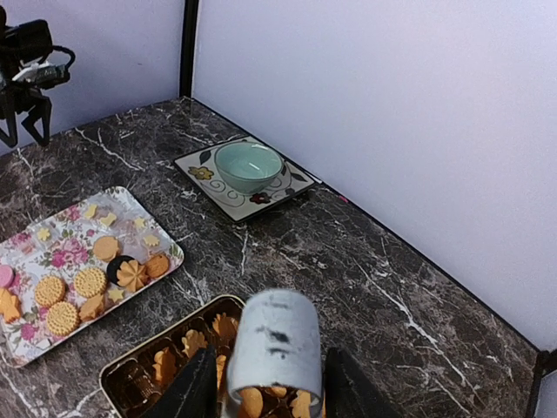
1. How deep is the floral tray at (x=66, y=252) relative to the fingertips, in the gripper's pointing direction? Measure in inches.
9.7 inches
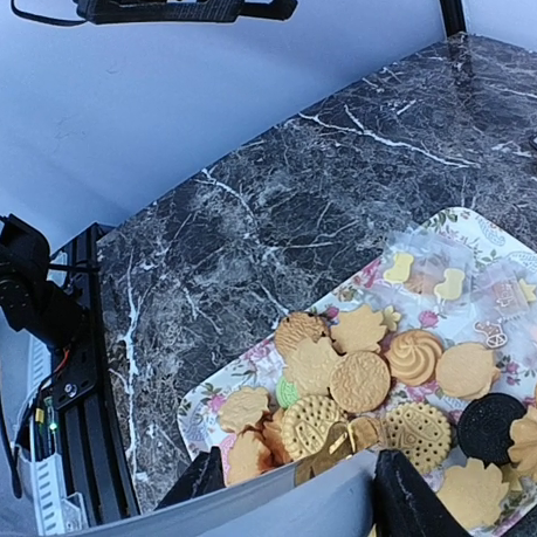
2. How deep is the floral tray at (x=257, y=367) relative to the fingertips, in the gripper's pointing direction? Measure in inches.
6.8 inches
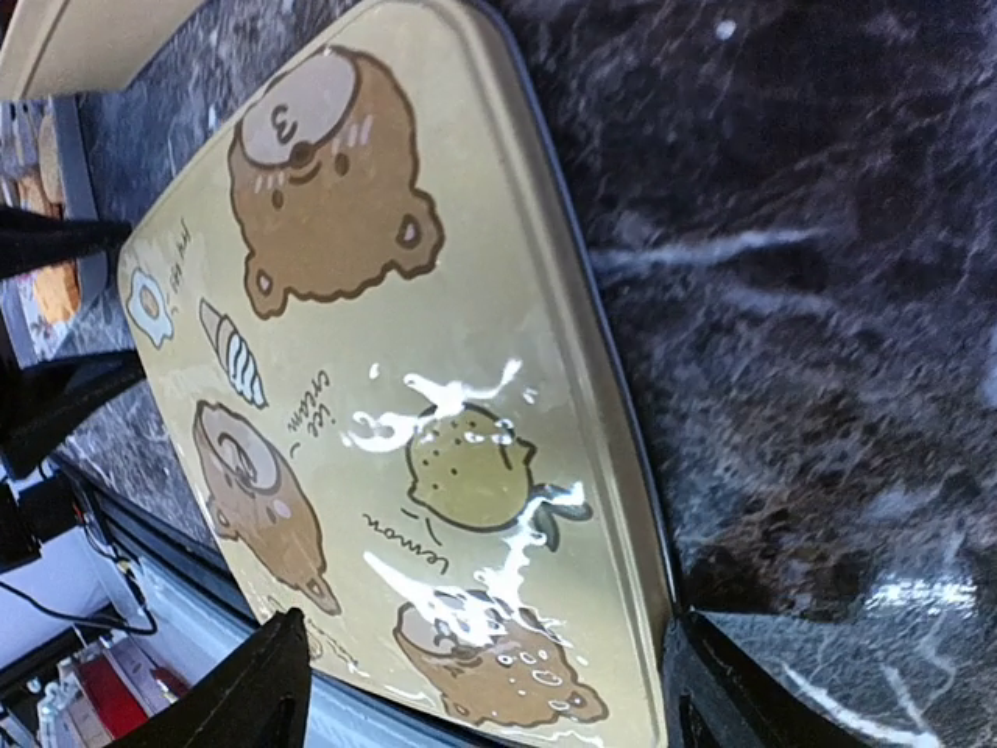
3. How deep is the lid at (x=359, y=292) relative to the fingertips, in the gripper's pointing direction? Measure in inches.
1.6 inches
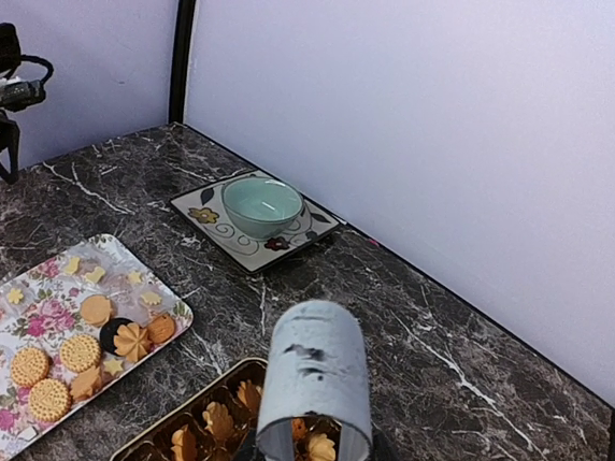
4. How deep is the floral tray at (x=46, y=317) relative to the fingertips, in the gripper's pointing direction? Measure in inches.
9.0 inches
